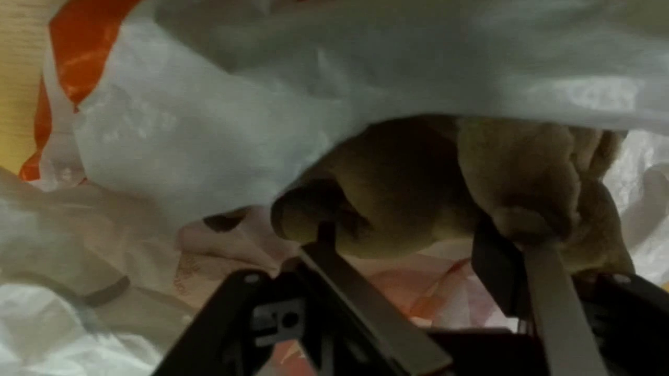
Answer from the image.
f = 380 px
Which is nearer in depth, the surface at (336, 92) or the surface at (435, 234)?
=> The surface at (336, 92).
